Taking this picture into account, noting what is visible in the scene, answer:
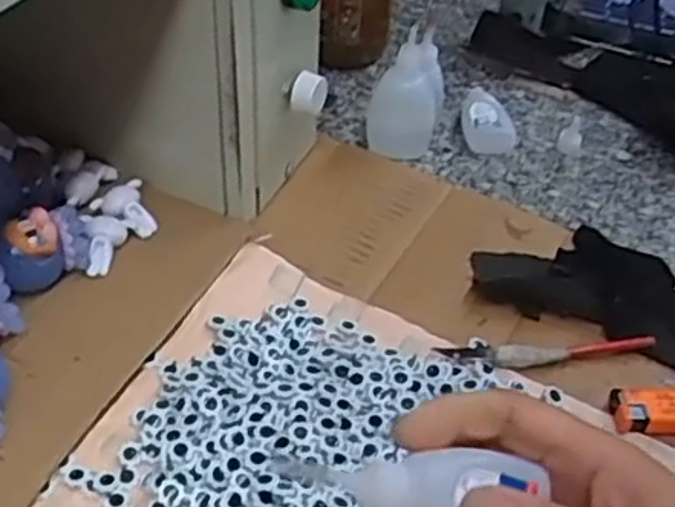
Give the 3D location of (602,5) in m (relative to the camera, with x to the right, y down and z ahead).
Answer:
(0.211, -0.198, 0.701)

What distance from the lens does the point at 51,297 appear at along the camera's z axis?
0.470 m

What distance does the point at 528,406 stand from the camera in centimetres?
30.3

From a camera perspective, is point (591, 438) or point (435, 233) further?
point (435, 233)

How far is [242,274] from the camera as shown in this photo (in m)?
0.502

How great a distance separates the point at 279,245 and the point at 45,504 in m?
0.195

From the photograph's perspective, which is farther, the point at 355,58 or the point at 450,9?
the point at 450,9

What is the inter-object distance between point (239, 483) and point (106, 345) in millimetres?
115

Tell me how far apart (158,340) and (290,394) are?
0.084 meters

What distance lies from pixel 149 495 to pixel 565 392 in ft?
0.703

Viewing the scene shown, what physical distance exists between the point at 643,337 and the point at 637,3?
0.333m

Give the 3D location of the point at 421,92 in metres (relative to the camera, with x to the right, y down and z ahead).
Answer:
(0.056, -0.108, 0.588)

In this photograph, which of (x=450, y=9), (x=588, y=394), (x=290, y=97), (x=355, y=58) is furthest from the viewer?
(x=450, y=9)

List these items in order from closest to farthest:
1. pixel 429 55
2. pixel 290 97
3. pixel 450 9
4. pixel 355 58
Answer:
pixel 290 97 → pixel 429 55 → pixel 355 58 → pixel 450 9

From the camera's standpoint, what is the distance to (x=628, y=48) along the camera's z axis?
70.2cm

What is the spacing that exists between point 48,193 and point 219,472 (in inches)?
8.06

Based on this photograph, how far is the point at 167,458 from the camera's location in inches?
15.89

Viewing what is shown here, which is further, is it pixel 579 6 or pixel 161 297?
pixel 579 6

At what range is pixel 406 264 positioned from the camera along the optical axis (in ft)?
1.727

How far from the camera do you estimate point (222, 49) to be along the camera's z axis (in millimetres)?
448

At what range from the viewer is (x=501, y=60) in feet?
2.280

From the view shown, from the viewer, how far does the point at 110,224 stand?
0.498 m

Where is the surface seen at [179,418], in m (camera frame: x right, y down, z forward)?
(-0.076, 0.079, 0.426)
